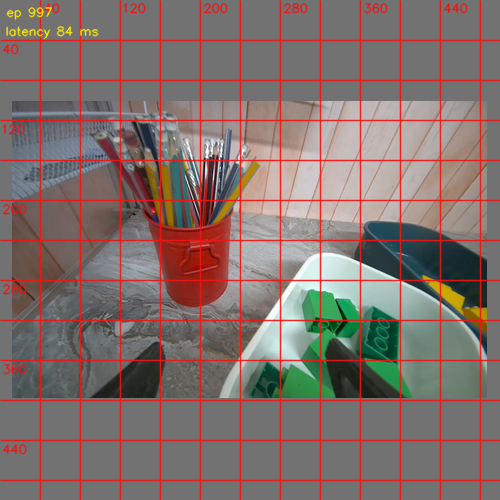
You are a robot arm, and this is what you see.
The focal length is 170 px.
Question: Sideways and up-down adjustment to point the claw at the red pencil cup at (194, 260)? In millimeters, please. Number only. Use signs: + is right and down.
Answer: -50, -4

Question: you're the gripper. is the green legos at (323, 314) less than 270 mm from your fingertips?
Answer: Yes

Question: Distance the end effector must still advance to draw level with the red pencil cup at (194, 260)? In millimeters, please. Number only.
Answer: 92

